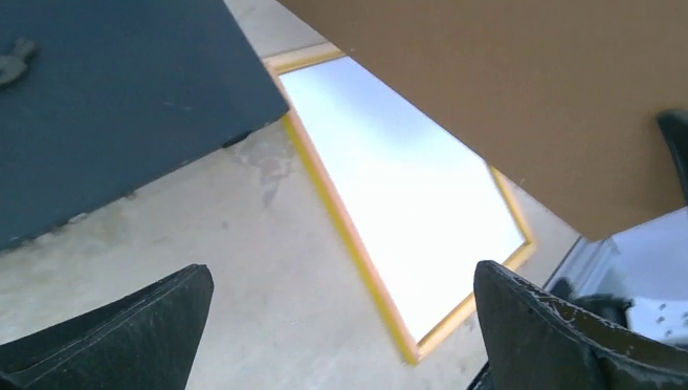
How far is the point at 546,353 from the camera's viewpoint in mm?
89

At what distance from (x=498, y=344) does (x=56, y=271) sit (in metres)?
0.430

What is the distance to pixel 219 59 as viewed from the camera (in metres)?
0.513

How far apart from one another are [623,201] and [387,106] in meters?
0.400

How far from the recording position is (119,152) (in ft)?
1.423

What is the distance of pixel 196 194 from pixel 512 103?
0.342m

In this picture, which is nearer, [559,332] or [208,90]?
[559,332]

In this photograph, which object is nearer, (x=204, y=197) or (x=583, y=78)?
(x=583, y=78)

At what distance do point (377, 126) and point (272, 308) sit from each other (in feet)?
0.998

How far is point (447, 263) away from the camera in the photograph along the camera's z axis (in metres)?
0.666

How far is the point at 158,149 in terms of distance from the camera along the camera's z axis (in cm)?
45.2

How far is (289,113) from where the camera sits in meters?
0.582

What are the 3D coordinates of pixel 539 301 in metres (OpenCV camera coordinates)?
(0.045, 0.024, 0.101)

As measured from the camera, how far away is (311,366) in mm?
520

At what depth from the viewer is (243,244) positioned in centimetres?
51.7

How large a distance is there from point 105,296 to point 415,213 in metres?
0.406

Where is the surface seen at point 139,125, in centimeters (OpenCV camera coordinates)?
(-20.0, -6.8, 44.9)

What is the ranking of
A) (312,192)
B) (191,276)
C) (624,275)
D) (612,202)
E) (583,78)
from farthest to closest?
(624,275), (312,192), (612,202), (583,78), (191,276)

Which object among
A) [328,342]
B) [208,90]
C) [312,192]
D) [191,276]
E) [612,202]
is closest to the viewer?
[191,276]

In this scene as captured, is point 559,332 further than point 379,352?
No

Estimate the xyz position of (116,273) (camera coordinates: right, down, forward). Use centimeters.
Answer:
(-22.0, 7.6, 44.6)

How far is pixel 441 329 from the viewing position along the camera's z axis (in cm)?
62.0

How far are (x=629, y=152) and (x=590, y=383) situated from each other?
299 millimetres
